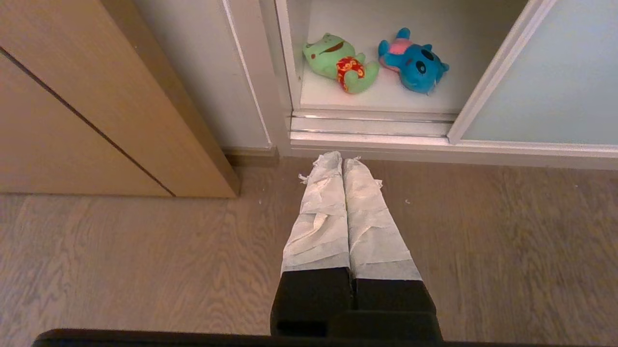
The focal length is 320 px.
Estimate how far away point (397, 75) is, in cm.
81.5
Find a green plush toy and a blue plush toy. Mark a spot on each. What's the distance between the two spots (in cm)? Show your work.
Green plush toy: at (340, 63), depth ≈ 75.2 cm
Blue plush toy: at (413, 60), depth ≈ 72.3 cm
Offset in the image plane ≈ 16.5 cm
Depth offset = 75.2 - 72.3 = 2.9 cm
Total distance = √(offset in the image plane² + depth offset²) = √(16.5² + 2.9²) = 16.8 cm
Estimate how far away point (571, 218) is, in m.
0.717
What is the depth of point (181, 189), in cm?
72.3
